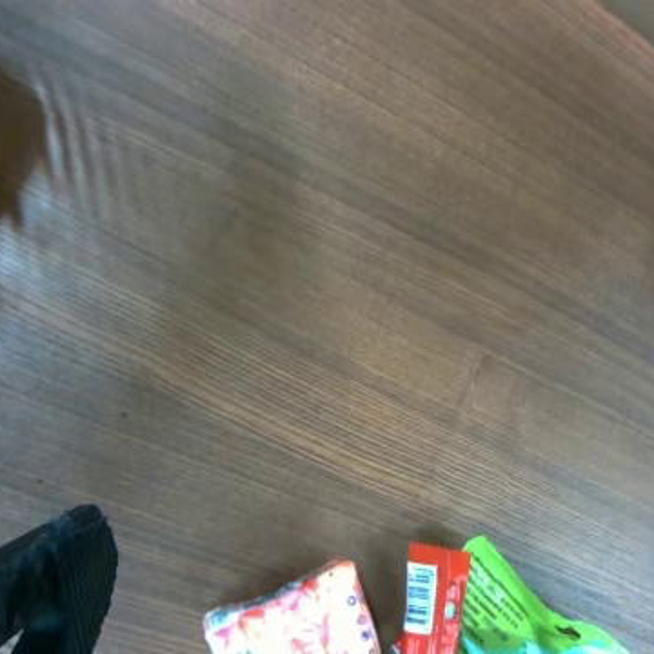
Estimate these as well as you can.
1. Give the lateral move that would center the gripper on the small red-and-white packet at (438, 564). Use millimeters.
16 millimetres right.
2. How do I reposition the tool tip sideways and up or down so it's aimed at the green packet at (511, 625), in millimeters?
56 millimetres right, 215 millimetres down.
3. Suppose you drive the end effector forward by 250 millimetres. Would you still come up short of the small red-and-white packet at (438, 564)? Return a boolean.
False
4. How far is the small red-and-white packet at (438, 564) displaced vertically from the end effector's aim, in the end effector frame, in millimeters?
175 millimetres down.
